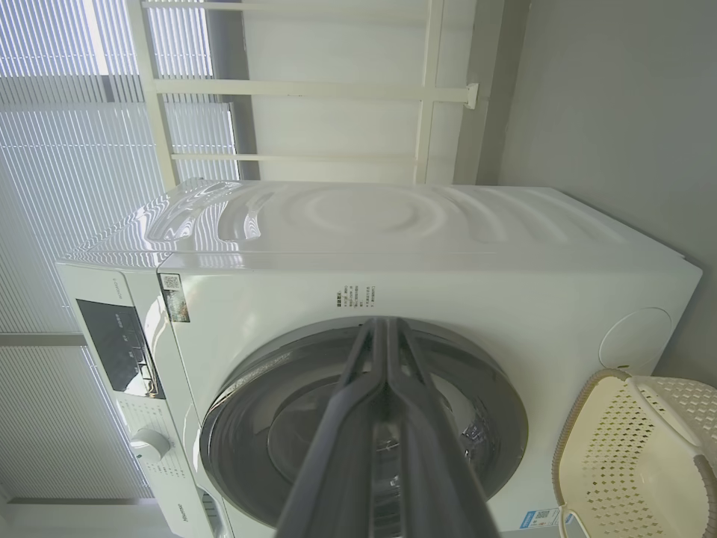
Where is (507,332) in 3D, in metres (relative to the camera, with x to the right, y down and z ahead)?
(0.194, 0.083, 0.464)

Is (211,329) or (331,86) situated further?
(331,86)

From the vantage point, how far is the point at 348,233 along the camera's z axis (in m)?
0.52

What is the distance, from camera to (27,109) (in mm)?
1216

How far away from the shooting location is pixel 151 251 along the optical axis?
1.488ft

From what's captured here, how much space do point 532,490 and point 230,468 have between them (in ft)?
1.68

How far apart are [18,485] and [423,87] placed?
2.92 meters

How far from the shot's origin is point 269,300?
17.17 inches

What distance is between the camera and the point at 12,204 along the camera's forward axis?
1.35 m

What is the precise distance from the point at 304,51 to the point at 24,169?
109.9 cm

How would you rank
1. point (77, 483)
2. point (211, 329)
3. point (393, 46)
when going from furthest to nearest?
point (77, 483), point (393, 46), point (211, 329)

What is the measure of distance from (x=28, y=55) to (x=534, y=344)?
1658 millimetres

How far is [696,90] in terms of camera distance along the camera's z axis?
1.497ft

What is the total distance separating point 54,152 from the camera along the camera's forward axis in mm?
1277

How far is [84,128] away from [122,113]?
0.501 ft

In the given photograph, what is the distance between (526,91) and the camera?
913 millimetres

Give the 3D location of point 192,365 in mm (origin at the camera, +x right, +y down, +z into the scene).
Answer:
(-217, 126, 482)

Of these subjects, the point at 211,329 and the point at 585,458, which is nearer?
the point at 211,329

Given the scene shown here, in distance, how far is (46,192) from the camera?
1.34m

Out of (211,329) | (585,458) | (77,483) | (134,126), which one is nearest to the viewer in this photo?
(211,329)

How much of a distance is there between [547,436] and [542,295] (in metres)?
0.27

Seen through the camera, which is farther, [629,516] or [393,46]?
[393,46]

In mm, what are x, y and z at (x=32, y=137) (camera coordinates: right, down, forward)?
(-1126, -456, 1254)
